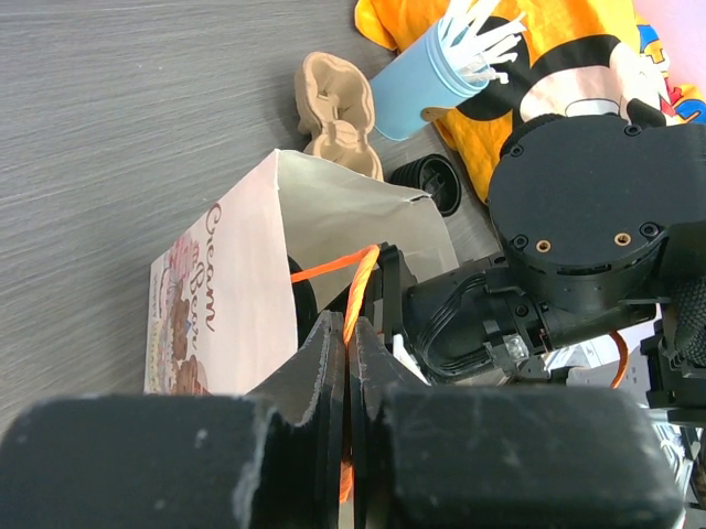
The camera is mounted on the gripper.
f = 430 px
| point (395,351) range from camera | 20.0 centimetres |
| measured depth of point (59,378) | 36.1 centimetres |
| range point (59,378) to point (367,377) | 37.9 centimetres |
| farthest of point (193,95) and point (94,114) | Point (193,95) |
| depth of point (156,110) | 46.3 centimetres |
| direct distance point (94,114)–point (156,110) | 6.1 centimetres |
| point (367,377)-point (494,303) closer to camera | Point (367,377) |
